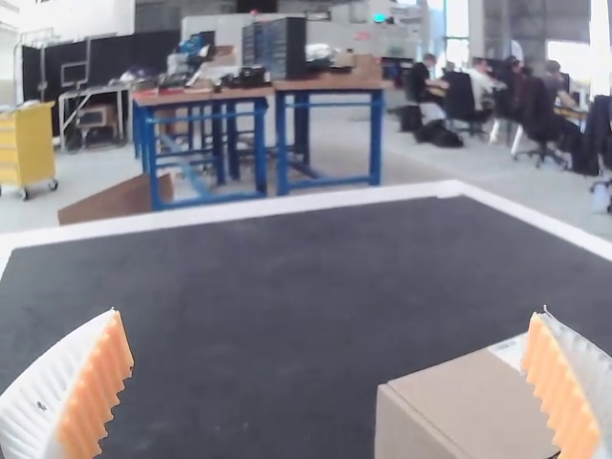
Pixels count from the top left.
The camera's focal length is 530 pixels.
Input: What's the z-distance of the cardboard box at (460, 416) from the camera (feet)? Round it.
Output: 1 ft.
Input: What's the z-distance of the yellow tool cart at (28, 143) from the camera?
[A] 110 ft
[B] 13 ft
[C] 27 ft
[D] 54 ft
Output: B
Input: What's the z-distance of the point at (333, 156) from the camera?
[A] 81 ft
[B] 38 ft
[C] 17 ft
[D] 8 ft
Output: C
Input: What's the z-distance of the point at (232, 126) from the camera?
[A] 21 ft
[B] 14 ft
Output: B
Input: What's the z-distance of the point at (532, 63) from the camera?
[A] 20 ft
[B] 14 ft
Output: A
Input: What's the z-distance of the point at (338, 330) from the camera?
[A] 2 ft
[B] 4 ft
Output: A
